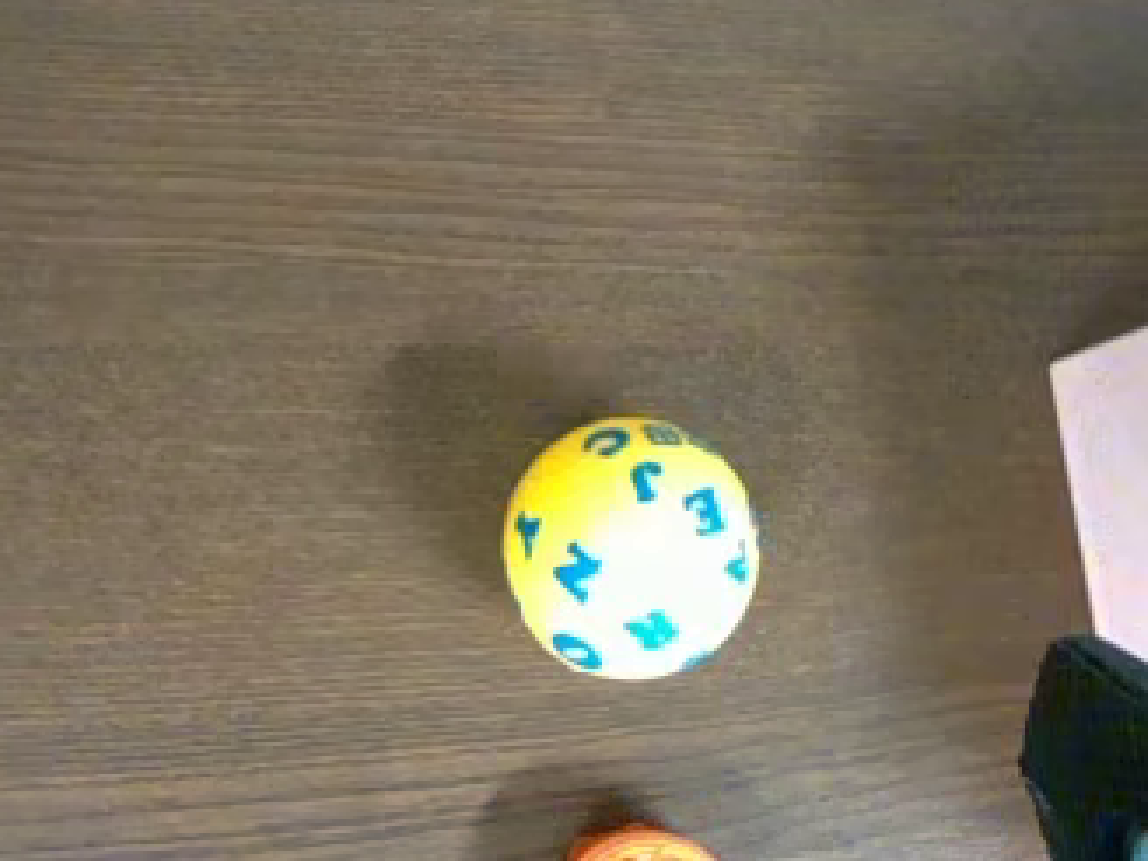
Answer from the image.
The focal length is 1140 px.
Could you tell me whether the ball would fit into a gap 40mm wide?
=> No.
